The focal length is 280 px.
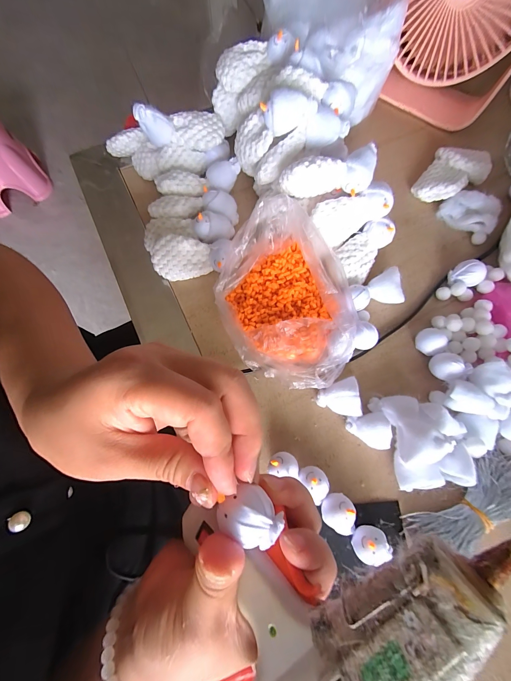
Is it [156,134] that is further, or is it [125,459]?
[156,134]

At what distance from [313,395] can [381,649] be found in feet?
0.567

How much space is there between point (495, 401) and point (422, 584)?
0.189 meters

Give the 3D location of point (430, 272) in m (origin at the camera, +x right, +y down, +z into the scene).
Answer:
(0.188, -0.072, 0.296)

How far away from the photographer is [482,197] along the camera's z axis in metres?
0.292

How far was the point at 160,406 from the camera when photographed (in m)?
0.113

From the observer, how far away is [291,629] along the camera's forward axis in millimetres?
114

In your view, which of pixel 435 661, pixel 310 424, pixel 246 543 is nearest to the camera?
pixel 435 661

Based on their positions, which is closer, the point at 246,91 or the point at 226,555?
the point at 226,555

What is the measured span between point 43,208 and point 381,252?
1.422m

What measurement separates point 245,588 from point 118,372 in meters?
0.116

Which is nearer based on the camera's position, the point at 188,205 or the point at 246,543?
the point at 246,543

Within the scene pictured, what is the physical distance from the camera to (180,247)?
26.8 cm

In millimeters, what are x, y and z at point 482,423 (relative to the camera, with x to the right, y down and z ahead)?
(189, 69, 231)

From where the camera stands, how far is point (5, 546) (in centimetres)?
15.0

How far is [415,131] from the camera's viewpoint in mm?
355

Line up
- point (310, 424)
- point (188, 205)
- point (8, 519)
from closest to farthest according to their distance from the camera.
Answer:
point (8, 519)
point (310, 424)
point (188, 205)

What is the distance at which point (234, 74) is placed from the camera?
0.272 m

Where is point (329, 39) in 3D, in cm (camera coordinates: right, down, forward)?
(7.7, -31.5, 28.9)

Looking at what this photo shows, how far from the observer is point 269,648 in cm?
11.6

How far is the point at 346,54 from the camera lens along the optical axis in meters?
0.286

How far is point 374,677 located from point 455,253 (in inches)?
13.64

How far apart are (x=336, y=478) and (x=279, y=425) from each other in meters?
0.065
